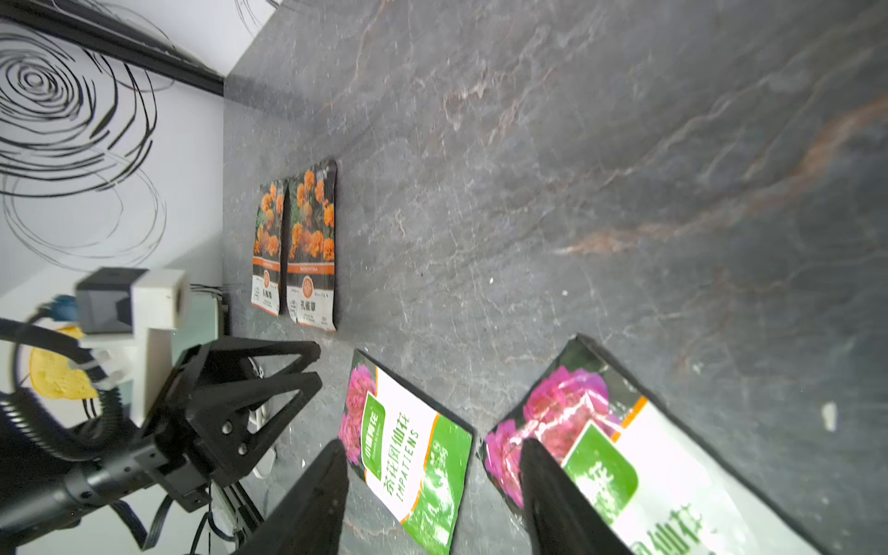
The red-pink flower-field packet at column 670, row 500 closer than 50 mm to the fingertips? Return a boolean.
false
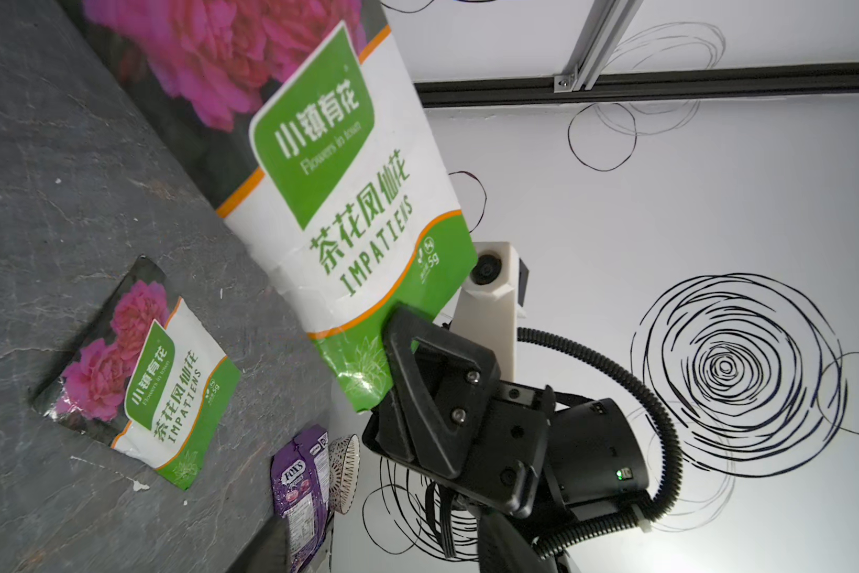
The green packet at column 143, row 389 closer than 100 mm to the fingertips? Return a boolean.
false
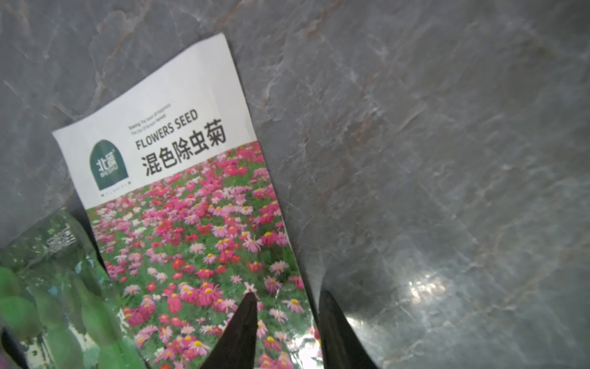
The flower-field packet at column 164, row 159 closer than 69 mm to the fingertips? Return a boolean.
false
